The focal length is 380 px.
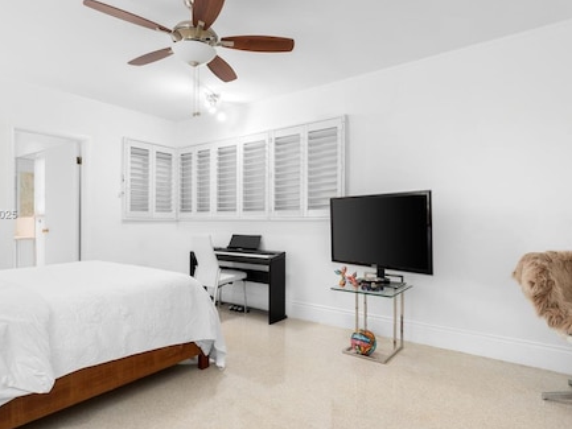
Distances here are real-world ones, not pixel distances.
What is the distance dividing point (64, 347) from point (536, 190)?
336cm

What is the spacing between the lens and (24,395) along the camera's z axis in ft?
5.81

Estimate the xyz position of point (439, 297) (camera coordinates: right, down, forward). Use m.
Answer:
(1.33, 0.73, 3.39)

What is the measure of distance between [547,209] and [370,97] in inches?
70.9

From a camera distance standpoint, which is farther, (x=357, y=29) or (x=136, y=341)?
(x=357, y=29)

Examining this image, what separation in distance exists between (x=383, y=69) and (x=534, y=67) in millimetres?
1223

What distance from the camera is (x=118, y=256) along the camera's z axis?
475cm

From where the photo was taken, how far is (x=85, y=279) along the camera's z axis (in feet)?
8.55

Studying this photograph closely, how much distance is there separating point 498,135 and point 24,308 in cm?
345

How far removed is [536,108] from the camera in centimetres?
300

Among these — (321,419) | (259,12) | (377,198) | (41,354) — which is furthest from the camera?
(377,198)

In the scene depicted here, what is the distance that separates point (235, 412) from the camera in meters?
2.21

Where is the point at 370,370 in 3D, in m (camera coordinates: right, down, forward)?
(0.62, 1.16, 2.88)

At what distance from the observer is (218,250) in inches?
181

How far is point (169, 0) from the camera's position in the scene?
2.47m

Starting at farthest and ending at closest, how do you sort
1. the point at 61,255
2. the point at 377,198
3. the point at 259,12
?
the point at 61,255
the point at 377,198
the point at 259,12

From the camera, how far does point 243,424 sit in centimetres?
209

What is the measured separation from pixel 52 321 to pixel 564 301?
2.85 meters

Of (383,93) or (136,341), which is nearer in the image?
(136,341)

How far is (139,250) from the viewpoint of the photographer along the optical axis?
5.00 metres

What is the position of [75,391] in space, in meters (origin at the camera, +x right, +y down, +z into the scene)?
(-1.17, 0.98, 2.07)

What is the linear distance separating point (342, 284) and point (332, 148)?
58.4 inches

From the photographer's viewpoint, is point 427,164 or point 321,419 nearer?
point 321,419
